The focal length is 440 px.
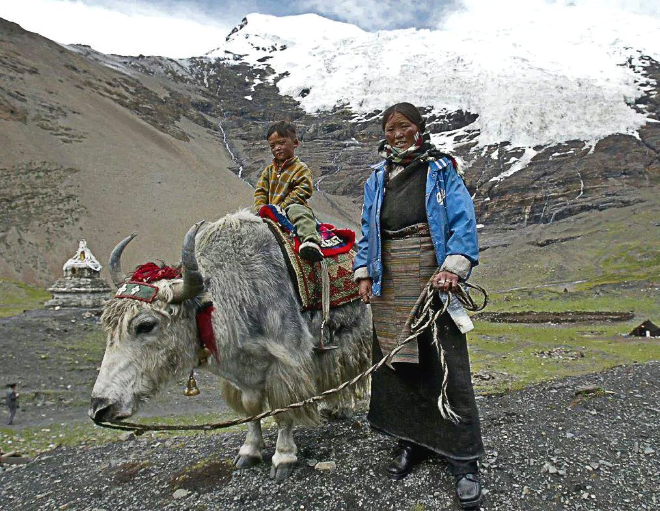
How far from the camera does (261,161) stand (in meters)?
73.8

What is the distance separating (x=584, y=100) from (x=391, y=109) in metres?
81.9

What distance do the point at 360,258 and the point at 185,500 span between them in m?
2.28

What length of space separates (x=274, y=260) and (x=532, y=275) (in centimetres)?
3407

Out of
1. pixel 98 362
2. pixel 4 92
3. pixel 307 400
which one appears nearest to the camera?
pixel 307 400

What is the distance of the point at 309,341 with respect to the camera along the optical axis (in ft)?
12.1

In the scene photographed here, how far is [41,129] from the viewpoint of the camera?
47.7 m

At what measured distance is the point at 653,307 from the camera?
18.5 m

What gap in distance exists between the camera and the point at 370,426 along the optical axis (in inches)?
151

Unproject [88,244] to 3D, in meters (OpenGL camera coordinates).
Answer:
(-19.90, 0.91, -36.56)

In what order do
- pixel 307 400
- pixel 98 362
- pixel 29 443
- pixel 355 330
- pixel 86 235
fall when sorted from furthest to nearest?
pixel 86 235 → pixel 98 362 → pixel 29 443 → pixel 355 330 → pixel 307 400

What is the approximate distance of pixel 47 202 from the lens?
39219 millimetres

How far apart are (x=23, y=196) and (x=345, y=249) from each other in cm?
4404

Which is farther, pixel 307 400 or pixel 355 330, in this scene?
pixel 355 330

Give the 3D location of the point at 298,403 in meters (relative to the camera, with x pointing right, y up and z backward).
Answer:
(-0.22, -1.03, -3.07)

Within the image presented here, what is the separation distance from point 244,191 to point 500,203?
33.2m

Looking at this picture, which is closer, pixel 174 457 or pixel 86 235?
pixel 174 457

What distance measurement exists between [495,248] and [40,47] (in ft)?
232

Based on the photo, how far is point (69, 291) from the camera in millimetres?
20344

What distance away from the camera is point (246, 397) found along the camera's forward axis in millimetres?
3596

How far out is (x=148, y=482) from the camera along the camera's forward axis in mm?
3869

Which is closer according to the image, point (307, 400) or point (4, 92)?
point (307, 400)

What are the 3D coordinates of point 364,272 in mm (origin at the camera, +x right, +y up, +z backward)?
(260, -127, -3322)
